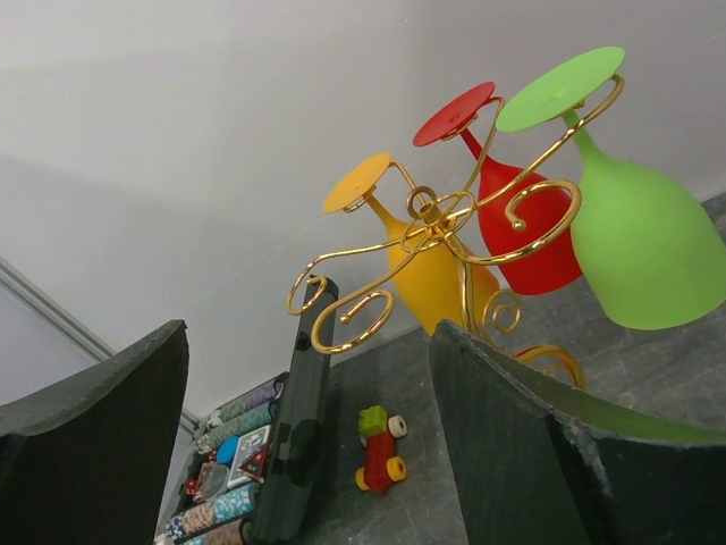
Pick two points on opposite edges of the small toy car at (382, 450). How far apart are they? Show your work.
Physical span ≈ 10.5 cm
Endpoints: (380, 493), (385, 410)
Span in pixels = sqrt((385 - 380)^2 + (493 - 410)^2) = 83 px
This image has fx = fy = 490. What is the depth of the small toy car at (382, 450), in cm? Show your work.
Depth = focal length * physical span / span in pixels = 490 * 10.5 / 83 = 62.0 cm
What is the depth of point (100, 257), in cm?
89.1
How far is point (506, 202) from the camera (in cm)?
39.6
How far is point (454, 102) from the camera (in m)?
0.409
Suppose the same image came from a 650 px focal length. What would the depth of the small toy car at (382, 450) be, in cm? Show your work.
Depth = focal length * physical span / span in pixels = 650 * 10.5 / 83 = 82.2 cm
